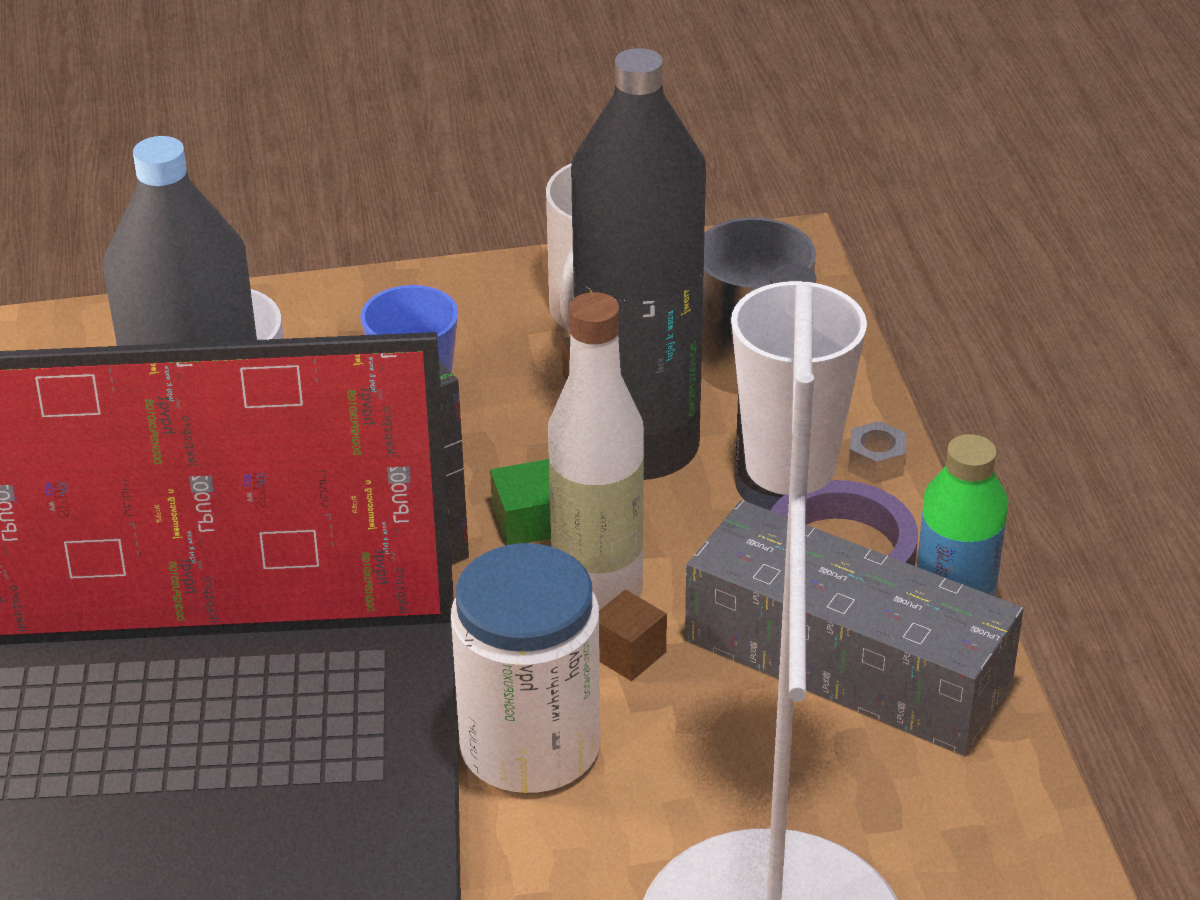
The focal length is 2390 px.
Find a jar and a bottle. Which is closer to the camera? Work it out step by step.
Jar: at (527, 667), depth ≈ 137.3 cm
Bottle: at (646, 252), depth ≈ 154.6 cm
Compare the depths: 137.3 < 154.6
Answer: jar
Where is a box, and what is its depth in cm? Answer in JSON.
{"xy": [858, 627], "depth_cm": 145.9}
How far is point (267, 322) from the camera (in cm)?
169.8
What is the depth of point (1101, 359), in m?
3.01
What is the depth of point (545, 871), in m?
1.40
